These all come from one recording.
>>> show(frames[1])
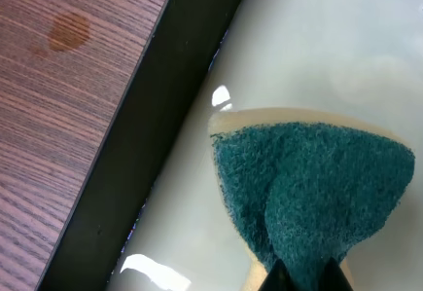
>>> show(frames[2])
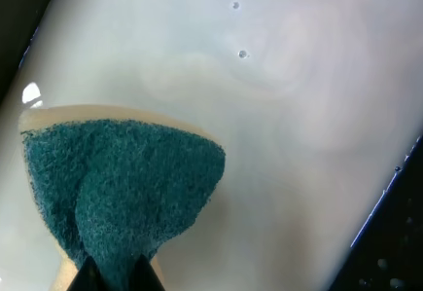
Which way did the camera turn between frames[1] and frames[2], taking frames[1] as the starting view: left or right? right
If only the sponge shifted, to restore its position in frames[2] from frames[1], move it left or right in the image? left
